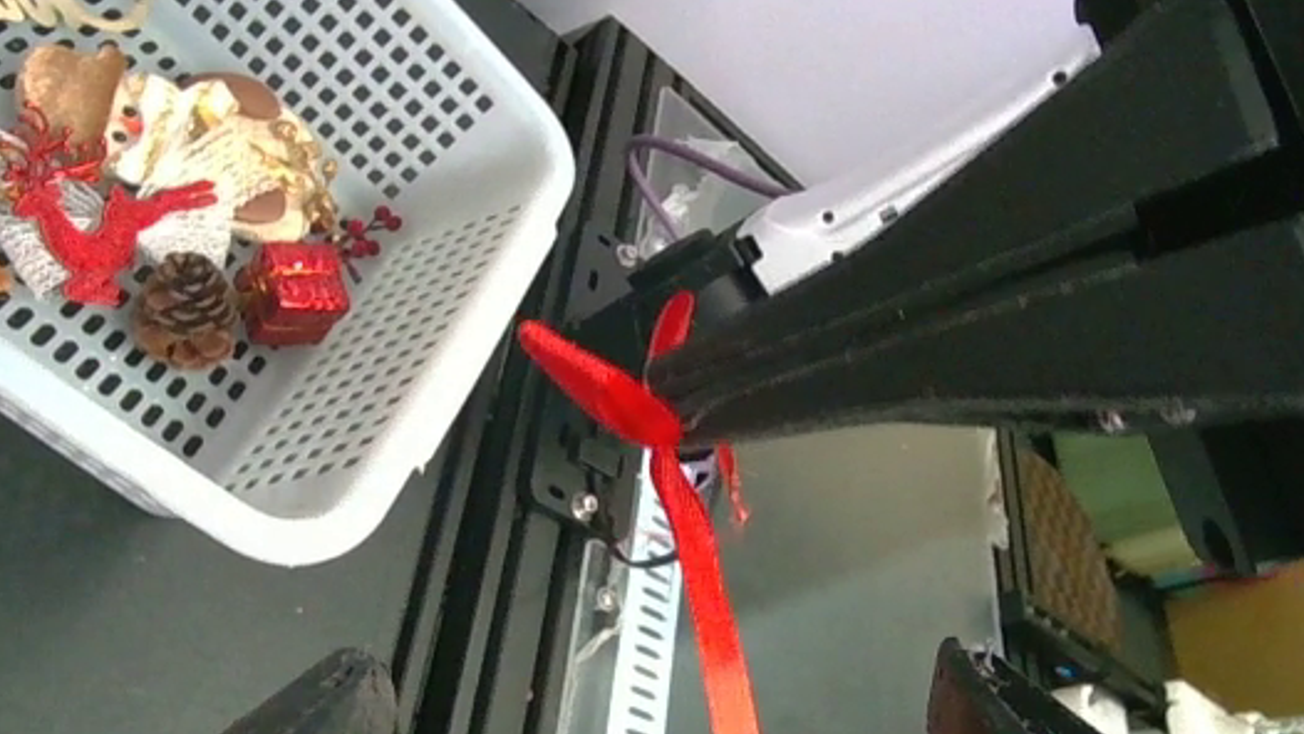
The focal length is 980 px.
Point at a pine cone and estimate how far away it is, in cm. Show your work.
Pixel: (182, 321)
Opposite edges: (184, 254), (184, 368)
Apparent span = 368 − 254 = 114 px
True span ≈ 4.5 cm
Distance from the camera = focal length × true span / apparent span = 980 × 4.5 / 114 = 38.7 cm
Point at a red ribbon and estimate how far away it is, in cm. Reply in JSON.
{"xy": [613, 397], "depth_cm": 11.5}
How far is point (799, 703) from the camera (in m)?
0.604
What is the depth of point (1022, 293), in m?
0.110
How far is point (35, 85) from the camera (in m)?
0.373
